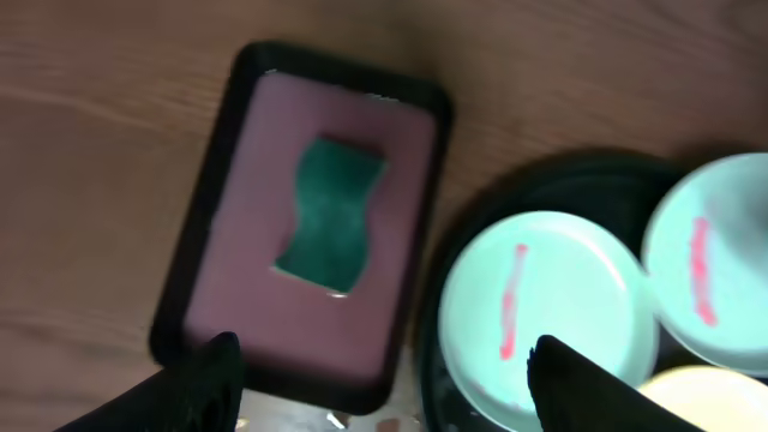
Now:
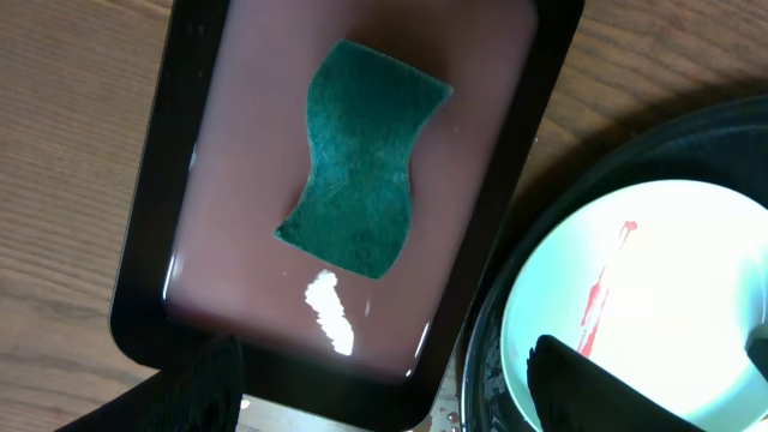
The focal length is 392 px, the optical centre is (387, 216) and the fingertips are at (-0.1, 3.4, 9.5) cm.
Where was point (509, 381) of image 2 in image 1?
[457, 379]
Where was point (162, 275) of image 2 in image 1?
[184, 310]
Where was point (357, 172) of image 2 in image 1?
[329, 221]
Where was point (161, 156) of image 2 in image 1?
[194, 218]
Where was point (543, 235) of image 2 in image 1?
[459, 256]
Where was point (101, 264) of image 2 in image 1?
[135, 312]
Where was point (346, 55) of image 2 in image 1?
[320, 148]
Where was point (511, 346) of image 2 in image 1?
[455, 350]
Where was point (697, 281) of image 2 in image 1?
[579, 284]
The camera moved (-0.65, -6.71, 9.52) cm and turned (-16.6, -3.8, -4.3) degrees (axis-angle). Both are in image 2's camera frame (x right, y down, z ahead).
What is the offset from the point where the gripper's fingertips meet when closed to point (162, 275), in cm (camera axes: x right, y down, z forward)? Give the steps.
In image 1: (184, 310)
Lens distortion: small
With the camera's turn undone = (184, 310) rotated by (16.6, 3.8, 4.3) degrees = (218, 180)
Shift in y = 180 − 275 = -95 px
Pixels from centre = 180 − 216 = -36 px
Depth = (focal length × move down − pixels from centre × move ahead) ÷ shift = (392 × (-6.71) − (-36) × 9.52) ÷ (-95) = (-2630.32 − (-342.72)) ÷ (-95) = -2287.6 ÷ (-95) = 24.1 cm
Right of the camera ≈ -14.0 cm
Down from the camera ≈ 3.6 cm
From the fingertips = (right, down, depth) − fingertips = (-14.0, 3.6, 24.1) − (-0.1, 3.4, 9.5) = (-13.9, 0.2, 14.6) cm
If I closed now, would that point be between the fingertips? no
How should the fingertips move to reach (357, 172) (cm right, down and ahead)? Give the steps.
In image 1: (329, 221)
Lens distortion: small
With the camera's turn undone = (329, 221) rotated by (16.6, 3.8, 4.3) degrees = (358, 101)
Shift in y = 101 − 172 = -71 px
Pixels from centre = 101 − 216 = -115 px
Depth = (focal length × move down − pixels from centre × move ahead) ÷ shift = (392 × (-6.71) − (-115) × 9.52) ÷ (-71) = (-2630.32 − (-1094.8)) ÷ (-71) = -1535.52 ÷ (-71) = 21.6 cm
Right of the camera = (x − centre x) × depth ÷ focal length = (357 − 387) × 21.6 ÷ 392 = -1.7 cm
Down from the camera = (y − centre y) × depth ÷ focal length = (172 − 216) × 21.6 ÷ 392 = -2.4 cm
From the fingertips = (right, down, depth) − fingertips = (-1.7, -2.4, 21.6) − (-0.1, 3.4, 9.5) = (-1.6, -5.8, 12.1) cm
If I closed now, would that point be between the fingertips? no
